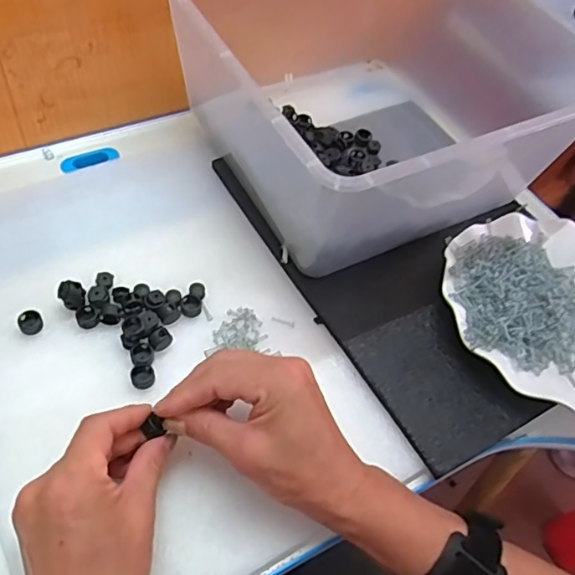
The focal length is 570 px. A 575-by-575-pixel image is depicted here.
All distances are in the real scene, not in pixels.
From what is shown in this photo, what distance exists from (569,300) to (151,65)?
44.4 cm

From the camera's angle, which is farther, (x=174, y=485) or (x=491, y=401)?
(x=491, y=401)

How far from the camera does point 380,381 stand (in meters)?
0.429

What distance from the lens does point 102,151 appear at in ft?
1.842

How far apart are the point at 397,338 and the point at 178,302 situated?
176 millimetres

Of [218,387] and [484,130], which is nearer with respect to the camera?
[218,387]

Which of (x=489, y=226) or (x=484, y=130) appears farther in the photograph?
(x=484, y=130)

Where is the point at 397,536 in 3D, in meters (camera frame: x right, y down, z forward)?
(0.063, 0.143, 0.329)

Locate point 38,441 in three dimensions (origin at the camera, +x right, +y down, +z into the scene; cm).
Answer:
(-17.2, 10.6, 38.2)

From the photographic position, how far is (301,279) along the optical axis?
0.478 metres

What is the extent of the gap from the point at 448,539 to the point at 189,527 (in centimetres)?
15.6

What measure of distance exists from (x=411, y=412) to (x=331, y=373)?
6.6cm

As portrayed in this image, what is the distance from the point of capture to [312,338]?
1.485 ft

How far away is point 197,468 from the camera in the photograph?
15.00 inches

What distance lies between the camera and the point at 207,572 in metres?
0.346

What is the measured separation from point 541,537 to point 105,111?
1.050 metres

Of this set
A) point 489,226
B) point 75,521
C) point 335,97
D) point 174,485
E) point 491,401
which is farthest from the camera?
point 335,97

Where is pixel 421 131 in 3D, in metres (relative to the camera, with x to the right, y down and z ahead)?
(0.143, -0.167, 0.615)

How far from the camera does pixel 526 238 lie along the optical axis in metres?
0.518

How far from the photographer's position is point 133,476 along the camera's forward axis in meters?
0.332

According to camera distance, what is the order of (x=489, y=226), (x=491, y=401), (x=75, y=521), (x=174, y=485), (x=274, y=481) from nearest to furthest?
1. (x=75, y=521)
2. (x=274, y=481)
3. (x=174, y=485)
4. (x=491, y=401)
5. (x=489, y=226)

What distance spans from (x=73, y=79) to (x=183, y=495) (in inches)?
15.20

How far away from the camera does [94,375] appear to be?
41.1cm
